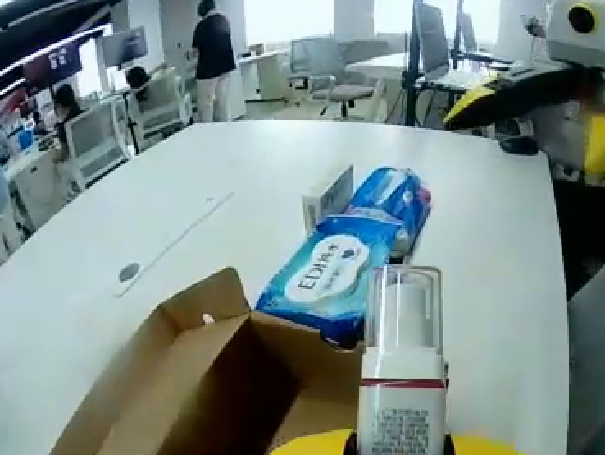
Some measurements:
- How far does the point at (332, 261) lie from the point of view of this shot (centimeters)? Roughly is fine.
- About 36 cm
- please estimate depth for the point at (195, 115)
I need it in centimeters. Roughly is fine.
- About 347 cm
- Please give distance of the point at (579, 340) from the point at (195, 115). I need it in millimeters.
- About 3762 mm
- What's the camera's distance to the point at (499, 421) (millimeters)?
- About 218 mm
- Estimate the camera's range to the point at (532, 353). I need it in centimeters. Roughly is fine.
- About 26 cm
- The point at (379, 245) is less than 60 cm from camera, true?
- Yep
